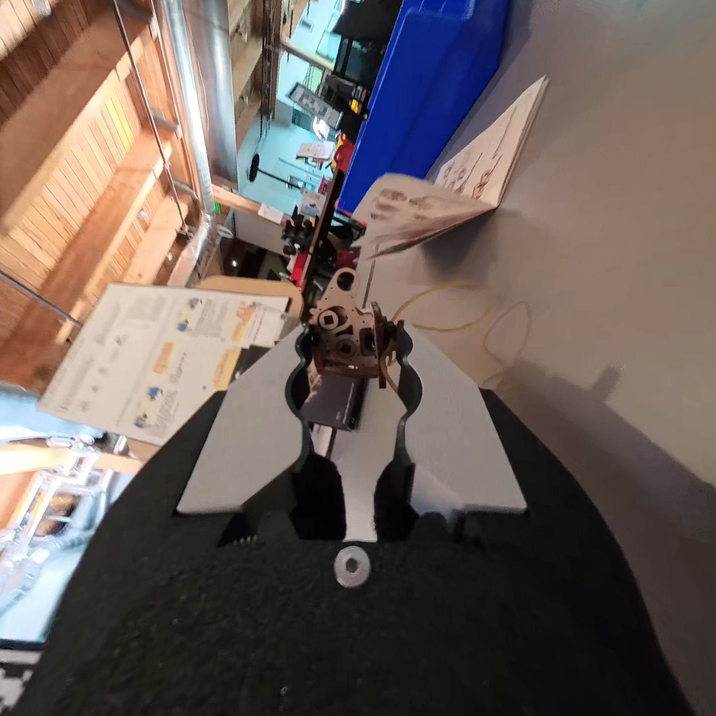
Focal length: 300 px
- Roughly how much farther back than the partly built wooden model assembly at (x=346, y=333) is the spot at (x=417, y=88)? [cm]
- 18.5 centimeters.
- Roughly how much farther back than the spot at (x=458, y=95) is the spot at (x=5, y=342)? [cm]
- 287.8 centimeters.
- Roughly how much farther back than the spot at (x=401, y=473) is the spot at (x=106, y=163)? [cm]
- 370.2 centimeters.
